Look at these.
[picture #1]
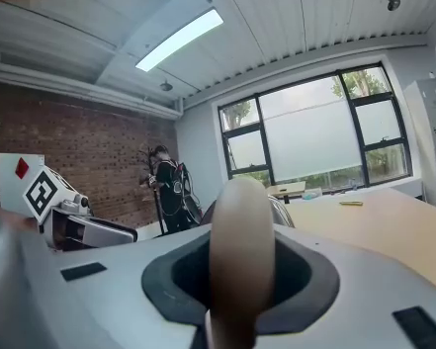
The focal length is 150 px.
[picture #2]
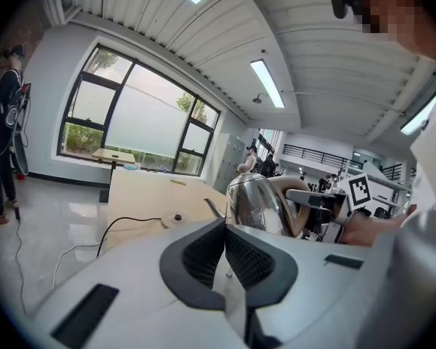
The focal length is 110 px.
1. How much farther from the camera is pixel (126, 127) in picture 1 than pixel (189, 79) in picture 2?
0.39 m
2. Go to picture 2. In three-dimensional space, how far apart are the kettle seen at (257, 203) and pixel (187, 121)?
3.02 m
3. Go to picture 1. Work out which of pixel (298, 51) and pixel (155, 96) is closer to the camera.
pixel (298, 51)
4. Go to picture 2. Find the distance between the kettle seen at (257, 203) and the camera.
0.20 m
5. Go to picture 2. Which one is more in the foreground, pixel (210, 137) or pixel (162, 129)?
pixel (162, 129)
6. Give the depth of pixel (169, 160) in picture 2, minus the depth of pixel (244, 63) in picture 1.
0.72 m
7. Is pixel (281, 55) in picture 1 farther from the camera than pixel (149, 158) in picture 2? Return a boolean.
false
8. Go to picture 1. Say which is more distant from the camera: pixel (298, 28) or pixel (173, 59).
pixel (173, 59)
